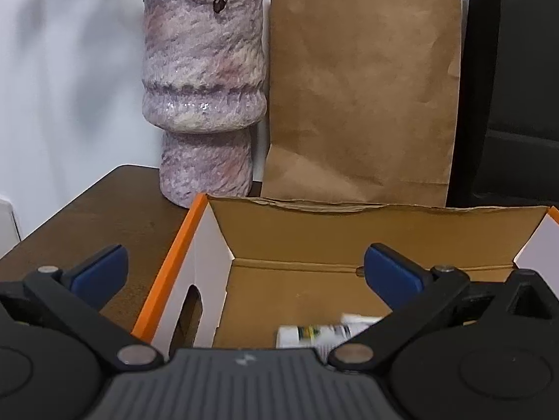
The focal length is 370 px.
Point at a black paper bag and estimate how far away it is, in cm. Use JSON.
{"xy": [551, 127], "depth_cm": 26.6}
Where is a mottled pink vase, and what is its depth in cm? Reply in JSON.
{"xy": [203, 77], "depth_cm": 33.0}
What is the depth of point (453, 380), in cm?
4.6
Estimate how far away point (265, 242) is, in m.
0.30
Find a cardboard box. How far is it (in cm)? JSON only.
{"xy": [264, 266], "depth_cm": 30.9}
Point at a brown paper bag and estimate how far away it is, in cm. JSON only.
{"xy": [366, 44], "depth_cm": 34.2}
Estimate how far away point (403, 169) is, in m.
0.36
